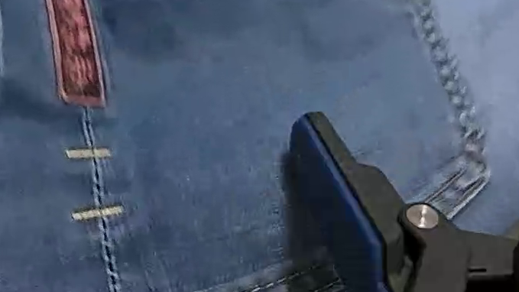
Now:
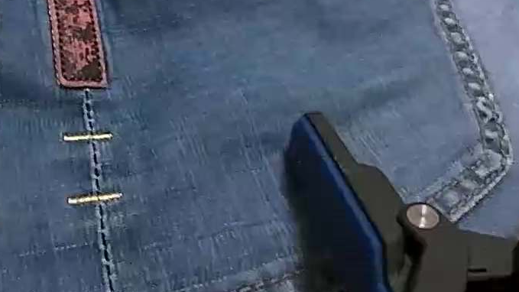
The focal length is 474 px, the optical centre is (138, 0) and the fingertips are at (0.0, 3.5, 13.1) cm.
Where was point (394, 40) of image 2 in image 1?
[379, 57]
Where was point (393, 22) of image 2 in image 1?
[378, 40]
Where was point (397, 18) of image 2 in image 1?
[382, 36]
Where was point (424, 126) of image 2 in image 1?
[409, 141]
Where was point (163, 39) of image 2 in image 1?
[158, 59]
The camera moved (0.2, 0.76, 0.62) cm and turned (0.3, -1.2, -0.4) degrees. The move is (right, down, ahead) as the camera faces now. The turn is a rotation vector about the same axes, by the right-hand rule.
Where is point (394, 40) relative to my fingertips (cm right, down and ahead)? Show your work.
In image 1: (379, 57)
Lens distortion: too large to triangulate
Estimated depth: about 14.1 cm
Right of the camera: about 8.5 cm
Down from the camera: about 1.3 cm
Offset = (right, down, depth) - fingertips = (8.5, 1.3, 14.1) - (0.0, 3.5, 13.1) = (8.5, -2.2, 1.0) cm
Between the fingers? no
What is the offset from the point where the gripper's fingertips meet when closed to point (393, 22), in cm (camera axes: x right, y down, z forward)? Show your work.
In image 1: (378, 40)
Lens distortion: too large to triangulate
Estimated depth: about 14.5 cm
Right of the camera: about 8.7 cm
Down from the camera: about 0.7 cm
Offset = (right, down, depth) - fingertips = (8.7, 0.7, 14.5) - (0.0, 3.5, 13.1) = (8.7, -2.8, 1.4) cm
Between the fingers? no
